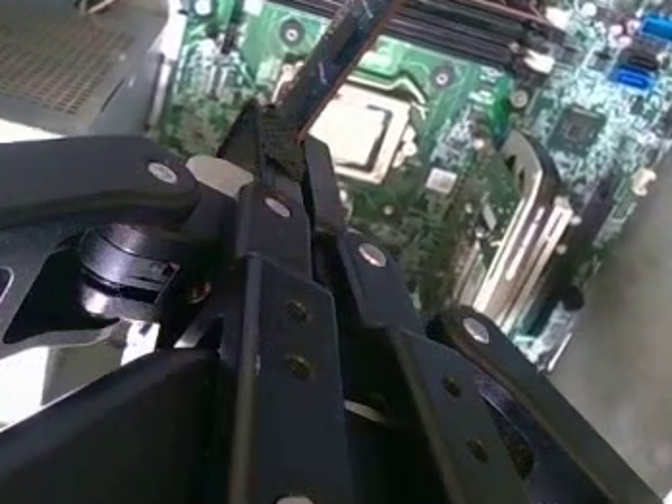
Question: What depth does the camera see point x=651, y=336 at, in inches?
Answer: Depth: 14.9 inches.

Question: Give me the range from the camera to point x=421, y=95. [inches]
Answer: Estimated at 14.6 inches.

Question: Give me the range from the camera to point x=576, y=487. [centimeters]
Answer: It's about 10.1 centimeters away.

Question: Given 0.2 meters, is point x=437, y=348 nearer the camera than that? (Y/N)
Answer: Y

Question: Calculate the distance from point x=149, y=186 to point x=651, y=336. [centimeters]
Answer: Looks like 32.5 centimeters.

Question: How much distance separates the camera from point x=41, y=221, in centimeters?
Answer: I'd say 8.9 centimeters.

